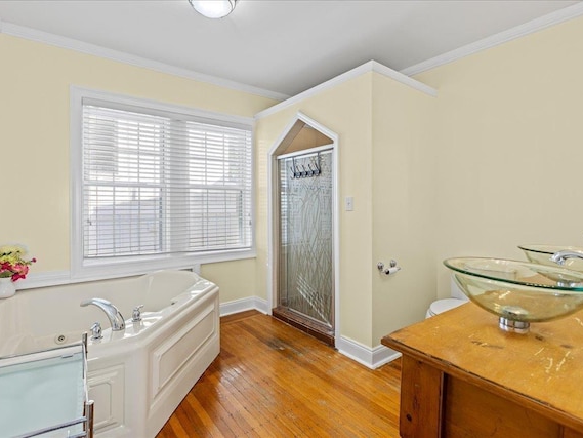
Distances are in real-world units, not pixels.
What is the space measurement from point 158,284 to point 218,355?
872 millimetres

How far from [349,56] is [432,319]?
99.4 inches

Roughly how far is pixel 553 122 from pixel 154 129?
10.8 feet

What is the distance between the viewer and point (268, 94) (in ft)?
12.1

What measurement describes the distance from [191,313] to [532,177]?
270cm

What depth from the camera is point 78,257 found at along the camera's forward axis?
8.48 feet

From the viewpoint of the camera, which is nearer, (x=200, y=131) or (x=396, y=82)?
(x=396, y=82)

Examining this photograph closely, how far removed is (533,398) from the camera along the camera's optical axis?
659mm

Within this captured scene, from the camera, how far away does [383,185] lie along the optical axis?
8.17 feet

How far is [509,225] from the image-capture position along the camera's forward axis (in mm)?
2554

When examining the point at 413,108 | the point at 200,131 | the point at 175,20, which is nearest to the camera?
the point at 175,20

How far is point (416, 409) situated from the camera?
0.87 m

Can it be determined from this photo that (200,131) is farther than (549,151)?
Yes

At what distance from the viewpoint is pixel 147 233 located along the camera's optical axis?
298cm

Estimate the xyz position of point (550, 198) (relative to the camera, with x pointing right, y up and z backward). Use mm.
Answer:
(1870, 149, -2354)

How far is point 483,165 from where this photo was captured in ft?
8.80

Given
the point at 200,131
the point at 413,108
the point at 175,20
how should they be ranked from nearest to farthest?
the point at 175,20
the point at 413,108
the point at 200,131

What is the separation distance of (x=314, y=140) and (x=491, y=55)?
1570 millimetres

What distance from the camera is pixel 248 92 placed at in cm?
355

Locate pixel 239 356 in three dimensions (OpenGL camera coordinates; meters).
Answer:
(-0.43, -1.13, -2.54)

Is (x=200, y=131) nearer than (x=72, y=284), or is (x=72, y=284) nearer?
(x=72, y=284)

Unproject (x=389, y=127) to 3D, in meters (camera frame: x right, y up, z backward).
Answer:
(0.78, 0.73, -2.52)

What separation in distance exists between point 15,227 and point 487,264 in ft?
10.2
